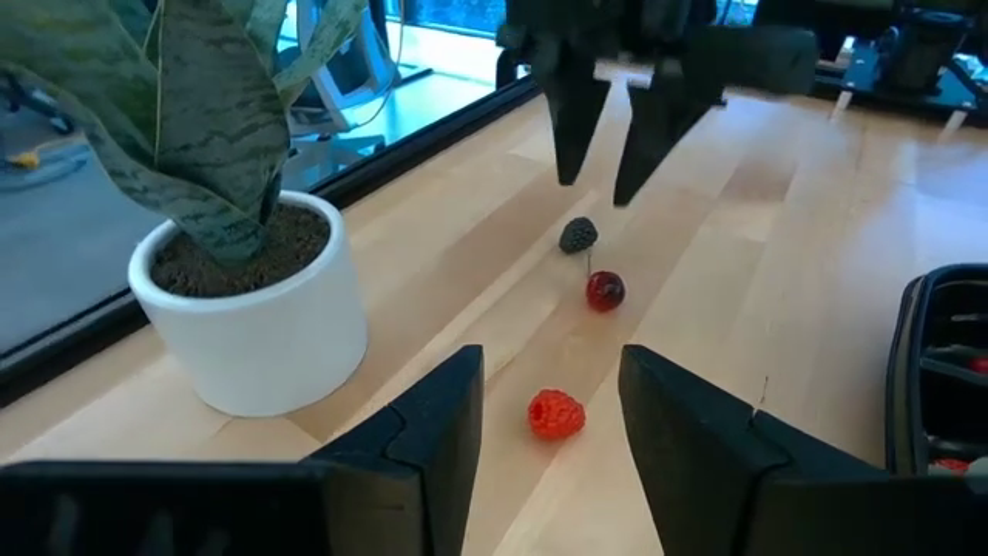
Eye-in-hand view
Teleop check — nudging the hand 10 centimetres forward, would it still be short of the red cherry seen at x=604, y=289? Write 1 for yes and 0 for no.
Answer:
1
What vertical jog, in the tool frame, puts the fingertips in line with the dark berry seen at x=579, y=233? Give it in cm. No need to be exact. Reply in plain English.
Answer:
The TCP, moving up or down in the end effector's frame to center on the dark berry seen at x=579, y=233, needs to go 3 centimetres down.
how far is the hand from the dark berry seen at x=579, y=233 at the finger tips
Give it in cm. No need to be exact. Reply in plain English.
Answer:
Measured from the fingertips, the dark berry seen at x=579, y=233 is 25 centimetres away.
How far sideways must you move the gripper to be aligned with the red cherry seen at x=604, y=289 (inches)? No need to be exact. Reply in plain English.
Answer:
To line the gripper up with the red cherry seen at x=604, y=289, it needs to move 2 inches to the right.
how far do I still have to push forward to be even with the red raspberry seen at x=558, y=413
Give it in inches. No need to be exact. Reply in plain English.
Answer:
The forward distance from the fingertips along the gripper's pointing direction to the red raspberry seen at x=558, y=413 is 4 inches.
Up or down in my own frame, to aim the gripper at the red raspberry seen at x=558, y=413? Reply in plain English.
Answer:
In the gripper frame, pointing straight at the red raspberry seen at x=558, y=413 requires the gripper to move down.
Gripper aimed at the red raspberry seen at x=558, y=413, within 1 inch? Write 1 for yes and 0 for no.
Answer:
0
